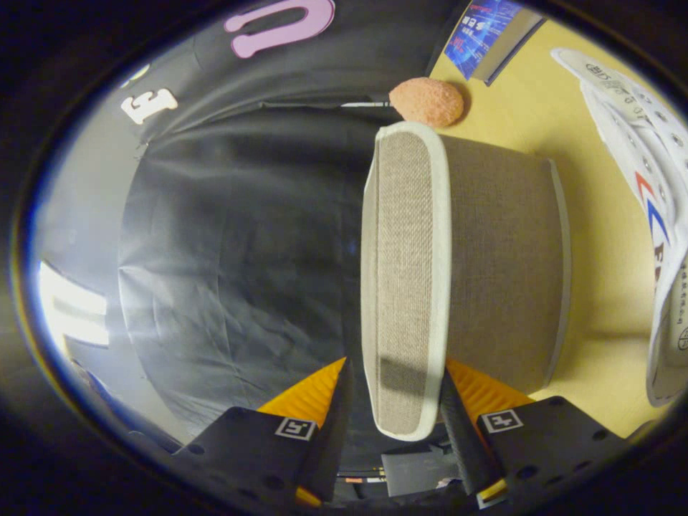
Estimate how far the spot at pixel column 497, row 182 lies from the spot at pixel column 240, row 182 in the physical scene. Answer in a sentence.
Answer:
The straight-line distance between the spot at pixel column 240, row 182 and the spot at pixel column 497, row 182 is 30.3 inches.
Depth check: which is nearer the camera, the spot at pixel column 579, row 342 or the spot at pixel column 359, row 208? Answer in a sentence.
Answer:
Between the spot at pixel column 359, row 208 and the spot at pixel column 579, row 342, the nearer to the camera turns out to be the spot at pixel column 579, row 342.
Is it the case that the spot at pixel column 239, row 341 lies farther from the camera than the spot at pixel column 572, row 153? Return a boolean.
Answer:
true
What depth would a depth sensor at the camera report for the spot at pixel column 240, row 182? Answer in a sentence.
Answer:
Measured from the camera, the spot at pixel column 240, row 182 is 27.7 inches away.
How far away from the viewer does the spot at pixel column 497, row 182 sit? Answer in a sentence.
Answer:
In camera coordinates, the spot at pixel column 497, row 182 has a depth of 5.2 inches.
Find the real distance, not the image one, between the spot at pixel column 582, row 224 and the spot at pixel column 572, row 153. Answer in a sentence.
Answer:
Between the spot at pixel column 582, row 224 and the spot at pixel column 572, row 153, the distance is 3.2 inches.
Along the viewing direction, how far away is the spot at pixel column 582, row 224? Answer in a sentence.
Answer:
Looking through the camera, the spot at pixel column 582, row 224 is about 5.0 inches away.
